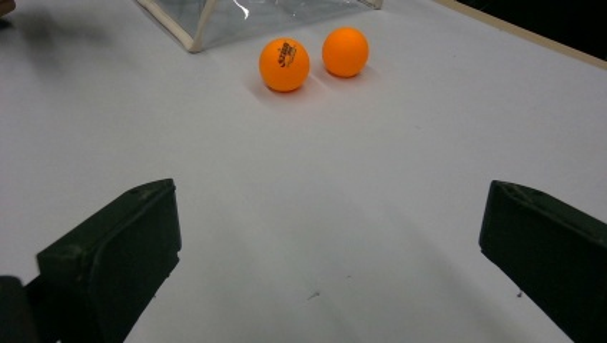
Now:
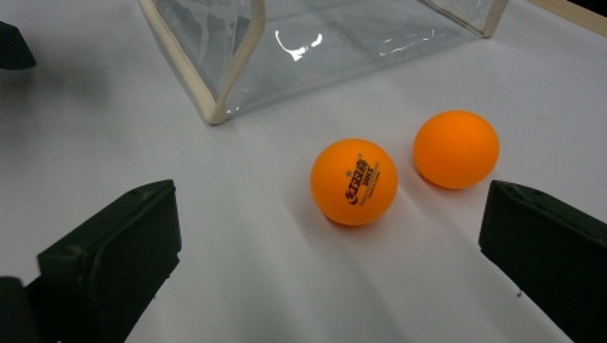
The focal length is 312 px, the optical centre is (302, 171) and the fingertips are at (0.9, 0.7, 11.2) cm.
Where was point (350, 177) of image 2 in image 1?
[280, 51]
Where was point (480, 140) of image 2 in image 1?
[357, 43]
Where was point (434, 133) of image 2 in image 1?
[332, 41]
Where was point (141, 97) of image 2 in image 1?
[137, 40]
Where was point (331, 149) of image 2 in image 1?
[269, 44]
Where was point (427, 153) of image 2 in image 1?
[328, 53]
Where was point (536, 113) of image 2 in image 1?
[404, 47]
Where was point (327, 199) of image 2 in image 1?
[268, 69]
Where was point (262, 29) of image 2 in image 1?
out of view
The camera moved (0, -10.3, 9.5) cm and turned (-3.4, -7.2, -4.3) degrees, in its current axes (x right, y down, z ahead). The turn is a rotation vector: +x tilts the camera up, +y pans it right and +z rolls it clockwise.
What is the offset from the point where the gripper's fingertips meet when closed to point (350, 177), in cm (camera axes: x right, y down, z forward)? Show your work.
In image 1: (280, 51)
Lens distortion: small
Without the rotation = (280, 51) rotated by (3.4, 7.2, 4.3) degrees = (329, 29)
Shift in y = 29 - 177 = -148 px
Pixels from centre = 29 - 171 = -142 px
Depth = (focal length * move down - pixels from centre * move ahead) / shift = (312 * (-10.3) - (-142) * 9.5) / (-148) = (-3213.6 - (-1349)) / (-148) = -1864.6 / (-148) = 12.6 cm
Right of the camera = (x - centre x) * depth / focal length = (350 - 302) * 12.6 / 312 = 1.9 cm
Down from the camera = (y - centre y) * depth / focal length = (177 - 171) * 12.6 / 312 = 0.2 cm
From the fingertips = (right, down, depth) - fingertips = (1.9, 0.2, 12.6) - (0.9, 0.7, 11.2) = (1.0, -0.5, 1.4) cm
Between the fingers? maybe
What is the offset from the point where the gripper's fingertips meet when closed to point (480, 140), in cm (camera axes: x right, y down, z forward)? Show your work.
In image 1: (357, 43)
Lens distortion: small
Without the rotation = (357, 43) rotated by (3.4, 7.2, 4.3) degrees = (412, 22)
Shift in y = 22 - 140 = -118 px
Pixels from centre = 22 - 171 = -149 px
Depth = (focal length * move down - pixels from centre * move ahead) / shift = (312 * (-10.3) - (-149) * 9.5) / (-118) = (-3213.6 - (-1415.5)) / (-118) = -1798.1 / (-118) = 15.2 cm
Right of the camera = (x - centre x) * depth / focal length = (480 - 302) * 15.2 / 312 = 8.7 cm
Down from the camera = (y - centre y) * depth / focal length = (140 - 171) * 15.2 / 312 = -1.5 cm
From the fingertips = (right, down, depth) - fingertips = (8.7, -1.5, 15.2) - (0.9, 0.7, 11.2) = (7.8, -2.2, 4.0) cm
Between the fingers? no
